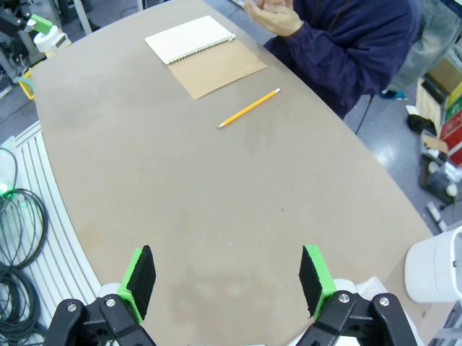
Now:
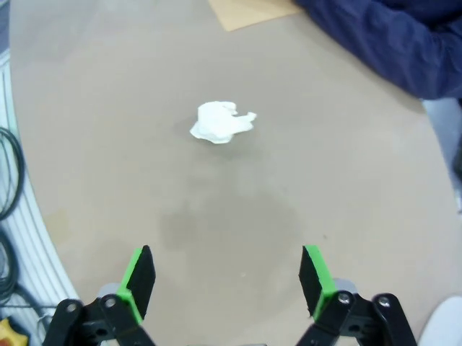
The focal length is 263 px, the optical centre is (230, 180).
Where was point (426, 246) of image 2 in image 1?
[372, 206]
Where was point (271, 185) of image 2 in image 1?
[237, 183]
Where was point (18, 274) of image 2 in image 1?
[39, 313]
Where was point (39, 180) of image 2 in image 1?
[73, 206]
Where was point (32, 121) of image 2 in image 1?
[66, 168]
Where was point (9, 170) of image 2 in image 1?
[33, 224]
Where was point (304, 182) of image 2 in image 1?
[259, 177]
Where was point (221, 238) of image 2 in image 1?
[211, 222]
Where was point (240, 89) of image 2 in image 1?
[208, 131]
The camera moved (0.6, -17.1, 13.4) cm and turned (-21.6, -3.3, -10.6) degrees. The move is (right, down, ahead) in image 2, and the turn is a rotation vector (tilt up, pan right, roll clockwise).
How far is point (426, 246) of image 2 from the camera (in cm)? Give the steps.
Same point in image 1: (372, 206)
Lens distortion: too large to triangulate
Depth by eye ~ 31.9 cm
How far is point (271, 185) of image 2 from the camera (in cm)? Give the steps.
Same point in image 1: (237, 183)
Lens distortion: small
Without the rotation = (237, 183) rotated by (21.6, 3.3, 10.6) degrees = (262, 83)
Shift in y = 83 - 185 = -102 px
Pixels from centre = 83 - 180 = -97 px
Depth = (focal length * move down - pixels from centre * move ahead) / shift = (263 * (-17.1) - (-97) * 13.4) / (-102) = (-4497.3 - (-1299.8)) / (-102) = -3197.5 / (-102) = 31.3 cm
